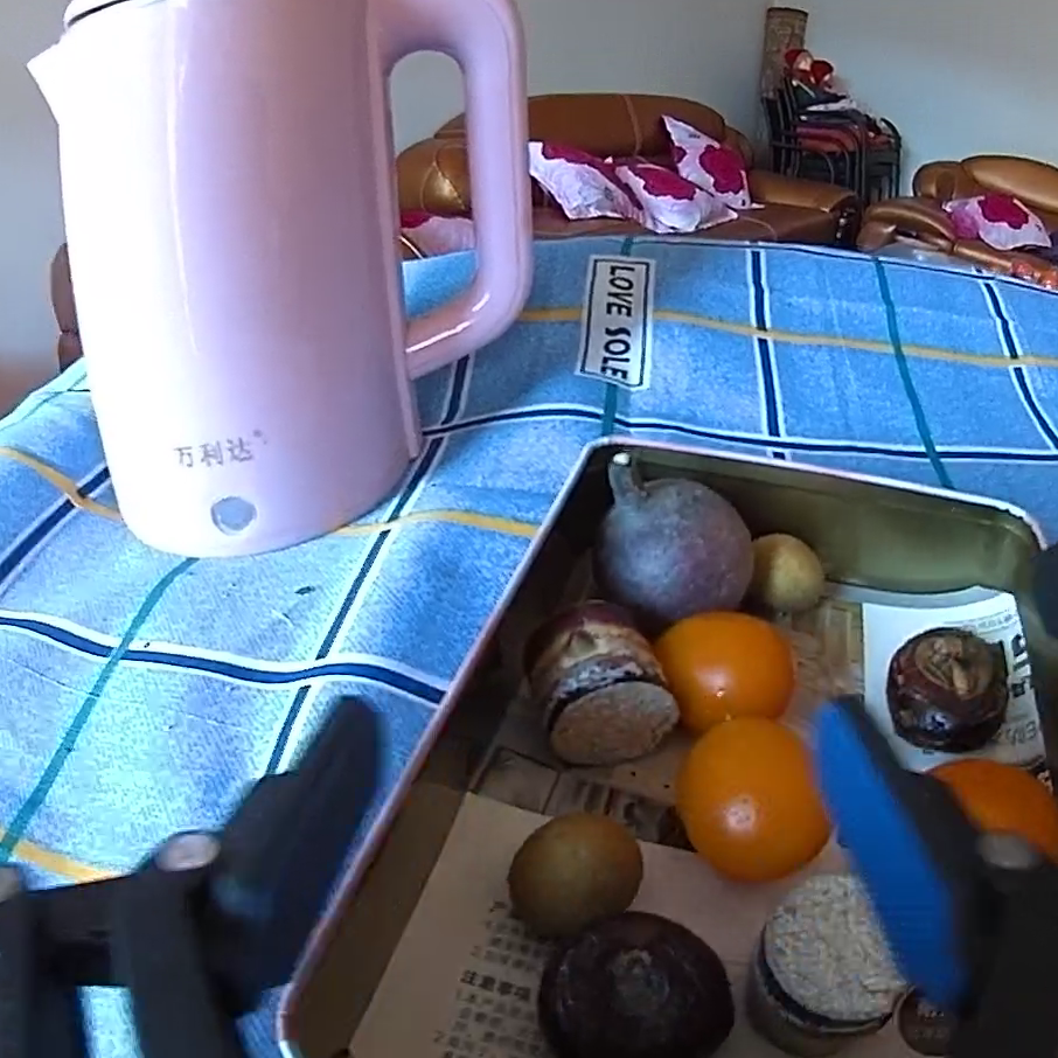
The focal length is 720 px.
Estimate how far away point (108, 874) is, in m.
0.134
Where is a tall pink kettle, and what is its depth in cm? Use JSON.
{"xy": [244, 246], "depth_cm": 20.1}
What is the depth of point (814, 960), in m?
0.107
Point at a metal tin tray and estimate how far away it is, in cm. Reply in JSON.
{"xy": [431, 751], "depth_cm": 12.9}
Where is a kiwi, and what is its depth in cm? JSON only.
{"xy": [577, 874], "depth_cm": 13.0}
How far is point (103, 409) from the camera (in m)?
0.221
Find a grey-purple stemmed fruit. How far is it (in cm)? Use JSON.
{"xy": [673, 550], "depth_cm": 19.6}
